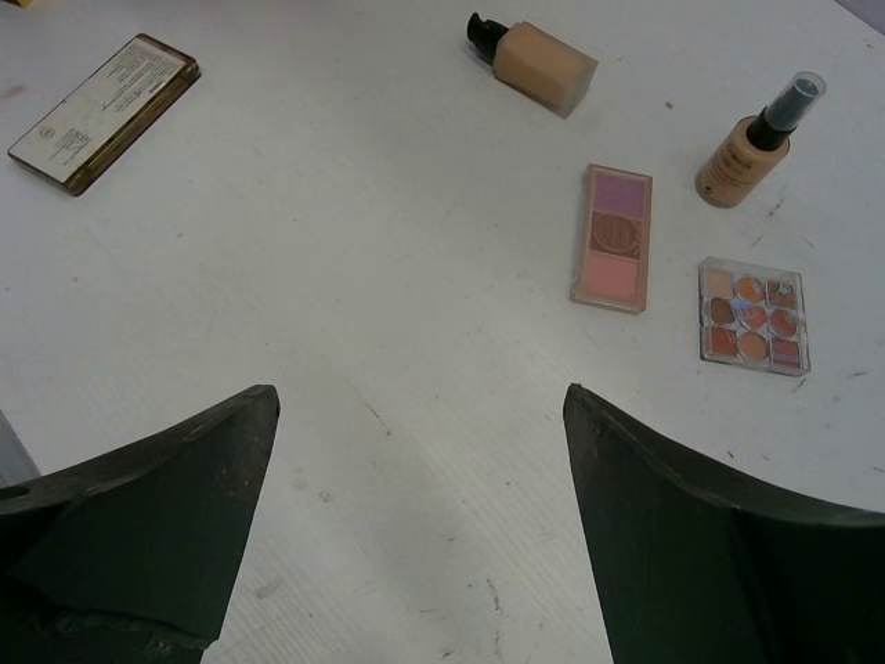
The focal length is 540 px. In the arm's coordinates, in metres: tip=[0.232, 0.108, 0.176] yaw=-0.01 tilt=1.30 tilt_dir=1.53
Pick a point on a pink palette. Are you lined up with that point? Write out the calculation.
Pink palette: at (613, 259)
Going straight down, the gripper lands at: (404, 488)
Gap right in the picture: about 0.132 m
Gap up in the picture: about 0.145 m
Picture right, in the arm's axes = (cos(yaw), sin(yaw)) = (cos(-0.01), sin(-0.01)) = (1.000, -0.010)
Picture up, in the arm's axes = (-sin(yaw), cos(yaw)) = (0.010, 1.000)
Move = gap right * picture right + gap up * picture up = 0.132 * (1.000, -0.010) + 0.145 * (0.010, 1.000) = (0.133, 0.144) m
Goal = tip + move = (0.232, 0.108) + (0.133, 0.144) = (0.365, 0.252) m
Length of the move = sqrt(0.133^2 + 0.144^2) = 0.196 m
Lined up (within 0.02 m)? 0.196 >= 0.02, so no
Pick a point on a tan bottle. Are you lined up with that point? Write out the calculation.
Tan bottle: at (754, 148)
Going straight down, the gripper lands at: (404, 488)
Gap right in the picture: about 0.212 m
Gap up in the picture: about 0.201 m
Picture right, in the arm's axes = (cos(yaw), sin(yaw)) = (cos(-0.01), sin(-0.01)) = (1.000, -0.010)
Picture up, in the arm's axes = (-sin(yaw), cos(yaw)) = (0.010, 1.000)
Move = gap right * picture right + gap up * picture up = 0.212 * (1.000, -0.010) + 0.201 * (0.010, 1.000) = (0.214, 0.199) m
Goal = tip + move = (0.232, 0.108) + (0.214, 0.199) = (0.446, 0.307) m
Length of the move = sqrt(0.214^2 + 0.199^2) = 0.292 m
Lined up (within 0.02 m)? 0.292 >= 0.02, so no
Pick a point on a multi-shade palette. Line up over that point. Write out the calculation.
Multi-shade palette: at (754, 328)
Going straight down, the gripper lands at: (404, 488)
Gap right in the picture: about 0.220 m
Gap up in the picture: about 0.100 m
Picture right, in the arm's axes = (cos(yaw), sin(yaw)) = (cos(-0.01), sin(-0.01)) = (1.000, -0.010)
Picture up, in the arm's axes = (-sin(yaw), cos(yaw)) = (0.010, 1.000)
Move = gap right * picture right + gap up * picture up = 0.220 * (1.000, -0.010) + 0.100 * (0.010, 1.000) = (0.221, 0.098) m
Goal = tip + move = (0.232, 0.108) + (0.221, 0.098) = (0.453, 0.206) m
Length of the move = sqrt(0.221^2 + 0.098^2) = 0.242 m
Lined up before the move (within 0.02 m)? 0.242 >= 0.02, so no
